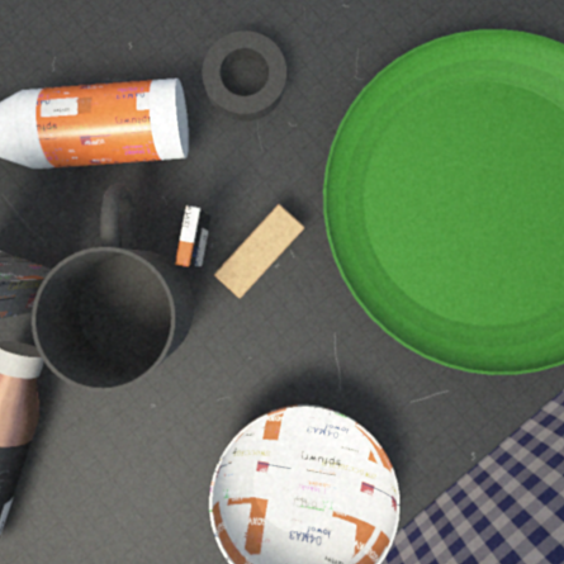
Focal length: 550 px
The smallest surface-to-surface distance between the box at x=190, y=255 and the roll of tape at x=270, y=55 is 3 in.
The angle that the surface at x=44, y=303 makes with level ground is 90 deg.
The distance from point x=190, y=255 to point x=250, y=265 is 2 in.
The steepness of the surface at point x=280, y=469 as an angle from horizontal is 0 deg.
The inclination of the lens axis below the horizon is 88 deg.
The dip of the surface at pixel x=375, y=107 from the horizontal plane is 28 deg.
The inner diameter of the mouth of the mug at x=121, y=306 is 3 in.
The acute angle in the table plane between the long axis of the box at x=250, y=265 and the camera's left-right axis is 48 deg.
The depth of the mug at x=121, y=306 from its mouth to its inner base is 3 in.
